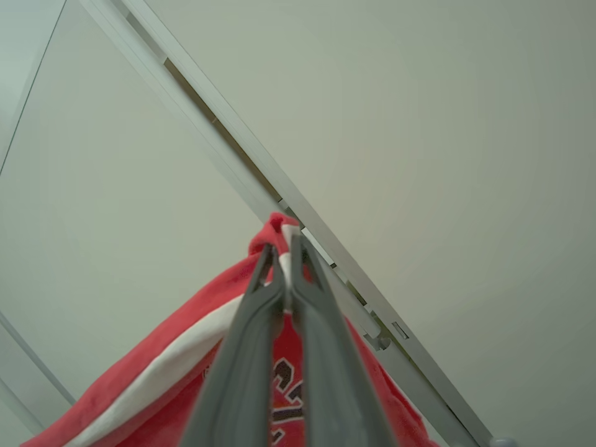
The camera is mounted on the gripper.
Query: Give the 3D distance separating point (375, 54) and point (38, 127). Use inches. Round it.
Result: 26
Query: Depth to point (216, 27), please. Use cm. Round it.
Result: 43
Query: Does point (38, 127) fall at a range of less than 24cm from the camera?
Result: No.
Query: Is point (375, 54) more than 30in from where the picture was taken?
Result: No.
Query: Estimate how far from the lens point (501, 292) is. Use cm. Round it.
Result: 42
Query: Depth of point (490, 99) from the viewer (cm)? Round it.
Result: 36
